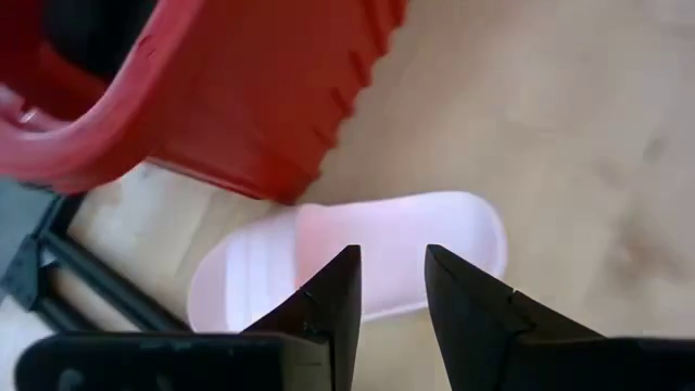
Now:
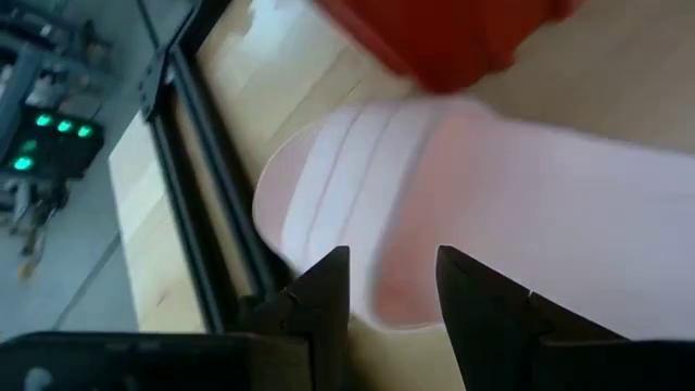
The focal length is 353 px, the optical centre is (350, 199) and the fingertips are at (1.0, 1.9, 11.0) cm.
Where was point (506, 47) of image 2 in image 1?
[313, 168]
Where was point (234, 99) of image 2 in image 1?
[127, 254]
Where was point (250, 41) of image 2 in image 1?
[127, 205]
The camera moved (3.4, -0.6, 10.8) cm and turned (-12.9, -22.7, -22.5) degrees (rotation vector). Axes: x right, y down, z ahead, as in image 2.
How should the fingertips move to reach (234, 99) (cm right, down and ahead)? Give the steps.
In image 1: (127, 254)
Lens distortion: small
Corrected for the turn = (127, 254) rotated by (12.9, 22.7, 22.5) degrees = (297, 120)
Parallax in x = 297 - 234 = 63 px
Pixels from centre = 297 - 350 = -53 px
Depth = (focal length * move right - pixels from centre * move ahead) / parallax = (353 * 3.4 - (-53) * 10.8) / 63 = (1200.2 - (-572.4)) / 63 = 1772.6 / 63 = 28.1 cm
Right of the camera = (x - centre x) * depth / focal length = (234 - 350) * 28.1 / 353 = -9.2 cm
Down from the camera = (y - centre y) * depth / focal length = (99 - 199) * 28.1 / 353 = -8.0 cm
From the fingertips = (right, down, depth) - fingertips = (-9.2, -8.0, 28.1) - (1.0, 1.9, 11.0) = (-10.2, -9.9, 17.1) cm
Would the fingertips close on that exact spot? no
